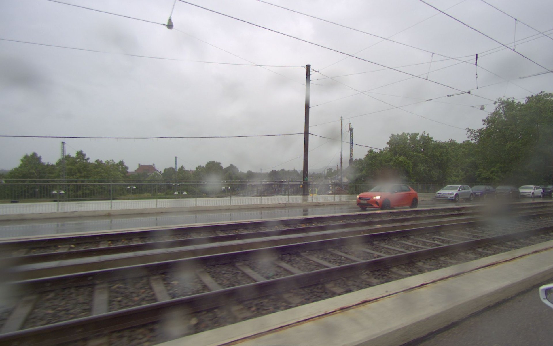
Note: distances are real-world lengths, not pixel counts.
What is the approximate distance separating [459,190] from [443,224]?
833 inches

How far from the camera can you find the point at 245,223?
8258 mm

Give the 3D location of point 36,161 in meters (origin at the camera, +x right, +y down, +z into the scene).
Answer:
(-63.68, -3.51, 74.44)

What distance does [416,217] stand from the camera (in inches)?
392

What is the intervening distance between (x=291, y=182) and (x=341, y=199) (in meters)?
4.87

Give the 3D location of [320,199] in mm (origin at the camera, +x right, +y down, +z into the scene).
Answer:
(2971, 1626, 20104)

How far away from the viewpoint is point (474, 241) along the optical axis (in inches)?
242

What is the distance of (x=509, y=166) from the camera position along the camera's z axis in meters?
50.2

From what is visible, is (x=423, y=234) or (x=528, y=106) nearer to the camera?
(x=423, y=234)

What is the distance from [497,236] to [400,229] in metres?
2.14

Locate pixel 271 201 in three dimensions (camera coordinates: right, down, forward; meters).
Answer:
(-0.48, 1.64, 17.95)

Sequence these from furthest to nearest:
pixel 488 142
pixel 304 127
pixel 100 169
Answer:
pixel 100 169 > pixel 488 142 > pixel 304 127

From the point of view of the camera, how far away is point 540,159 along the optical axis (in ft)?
185

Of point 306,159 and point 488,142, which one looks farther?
point 488,142

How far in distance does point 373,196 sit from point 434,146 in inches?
2792

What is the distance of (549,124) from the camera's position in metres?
43.7

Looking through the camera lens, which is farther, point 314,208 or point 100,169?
point 100,169

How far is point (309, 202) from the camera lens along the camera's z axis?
767 inches

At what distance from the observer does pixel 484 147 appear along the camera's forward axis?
50.0 m

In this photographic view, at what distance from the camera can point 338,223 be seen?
8.09 m

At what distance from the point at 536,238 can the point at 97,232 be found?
19624mm

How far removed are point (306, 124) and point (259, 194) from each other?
7.56 m

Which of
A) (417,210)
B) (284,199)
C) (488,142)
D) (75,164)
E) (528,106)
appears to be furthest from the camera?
(75,164)
